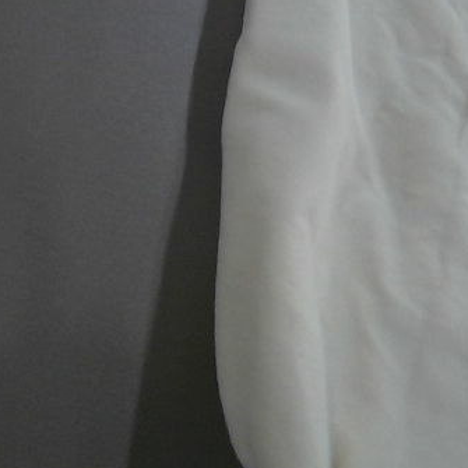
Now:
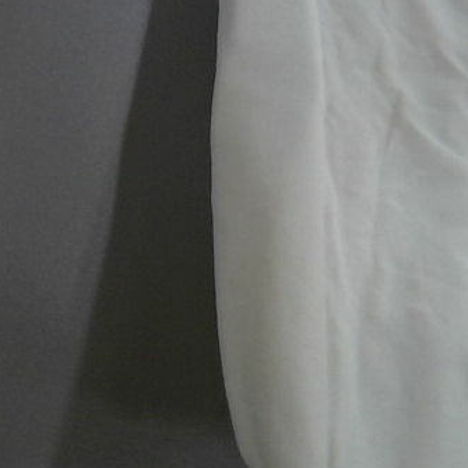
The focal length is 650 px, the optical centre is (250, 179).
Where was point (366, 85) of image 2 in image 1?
[437, 72]
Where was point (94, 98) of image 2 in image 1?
[142, 86]
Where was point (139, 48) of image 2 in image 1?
[189, 31]
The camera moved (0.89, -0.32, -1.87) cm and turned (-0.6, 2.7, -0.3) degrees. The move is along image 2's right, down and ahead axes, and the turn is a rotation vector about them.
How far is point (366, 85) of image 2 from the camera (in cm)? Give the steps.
Match in image 1: (437, 72)
Lens distortion: small
Without the rotation = (437, 72) rotated by (0.6, -2.7, 0.3) degrees = (405, 67)
Disparity in x = 405 − 366 = 39 px
Pixels from centre = 405 − 250 = 155 px
Depth = (focal length × move right − pixels from centre × move ahead) / disparity = (650 × 0.89 − 155 × (-1.87)) / 39 = (578.5 − (-289.85)) / 39 = 868.35 / 39 = 22.3 cm
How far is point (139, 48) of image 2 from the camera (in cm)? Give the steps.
Match in image 1: (189, 31)
Lens distortion: small
Without the rotation = (189, 31) rotated by (0.6, -2.7, 0.3) degrees = (159, 23)
Disparity in y = 23 − 48 = -25 px
Pixels from centre = 23 − 179 = -156 px
Depth = (focal length × move down − pixels from centre × move ahead) / disparity = (650 × (-0.32) − (-156) × (-1.87)) / (-25) = (-208 − 291.72) / (-25) = -499.72 / (-25) = 20.0 cm
